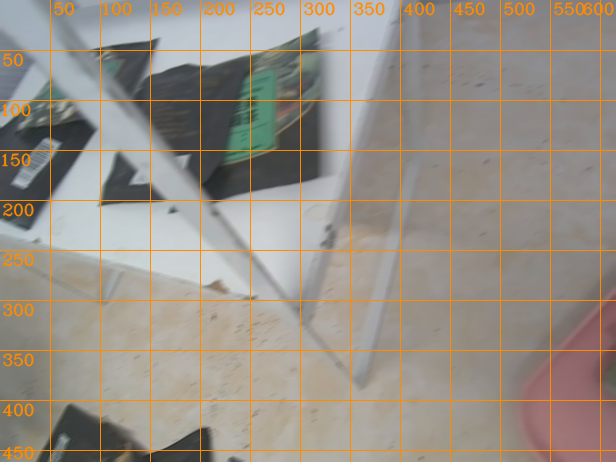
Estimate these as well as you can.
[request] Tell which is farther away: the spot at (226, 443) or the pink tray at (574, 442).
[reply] The spot at (226, 443) is more distant.
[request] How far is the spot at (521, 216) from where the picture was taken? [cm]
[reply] 30.7 centimeters or so.
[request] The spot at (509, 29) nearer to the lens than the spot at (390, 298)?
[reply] no
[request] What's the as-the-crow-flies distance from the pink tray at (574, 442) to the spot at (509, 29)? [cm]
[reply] They're about 34.5 centimeters apart.
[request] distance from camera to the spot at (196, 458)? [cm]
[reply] I'd estimate 28.2 centimeters.
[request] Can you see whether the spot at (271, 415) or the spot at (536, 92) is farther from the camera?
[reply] It would be the spot at (536, 92).
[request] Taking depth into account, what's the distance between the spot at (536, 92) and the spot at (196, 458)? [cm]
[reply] roughly 40.6 centimeters
